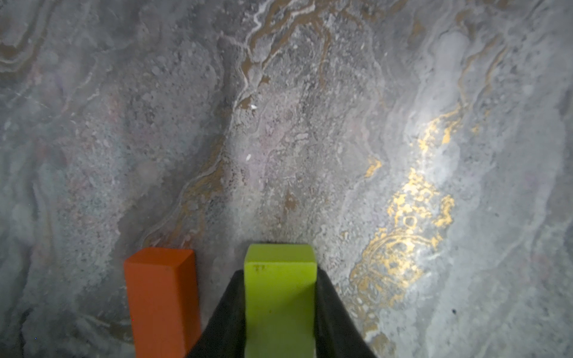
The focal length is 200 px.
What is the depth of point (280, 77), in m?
0.08
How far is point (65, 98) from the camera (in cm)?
9.7
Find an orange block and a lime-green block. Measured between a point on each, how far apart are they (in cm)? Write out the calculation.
Orange block: pixel (160, 270), depth ≈ 8.9 cm
Lime-green block: pixel (279, 266), depth ≈ 7.8 cm
Difference across the image ≈ 5.4 cm
Depth difference = 8.9 − 7.8 = 1.1 cm
Total distance = √(difference across the image² + depth difference²) = √(5.4² + 1.1²) = 5.5 cm
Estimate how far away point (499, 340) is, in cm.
8.7
